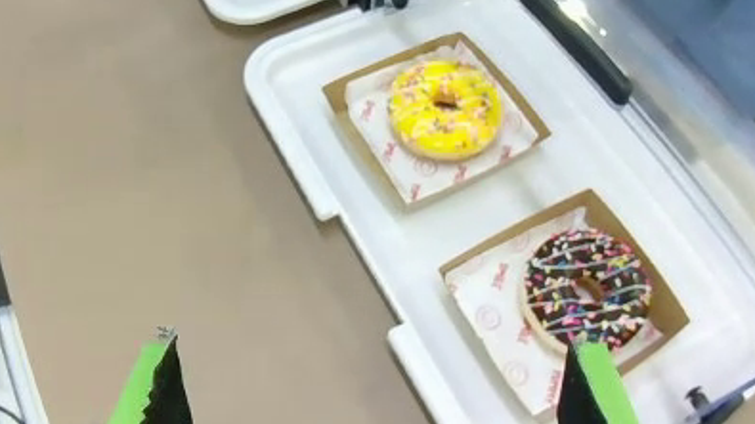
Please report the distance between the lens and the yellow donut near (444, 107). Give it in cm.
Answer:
I'd estimate 55.1 centimetres.
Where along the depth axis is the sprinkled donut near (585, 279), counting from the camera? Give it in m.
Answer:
Looks like 0.454 metres.
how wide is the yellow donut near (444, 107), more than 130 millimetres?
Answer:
no
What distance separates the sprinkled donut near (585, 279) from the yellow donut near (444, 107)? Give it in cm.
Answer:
About 18.0 centimetres, straight-line.
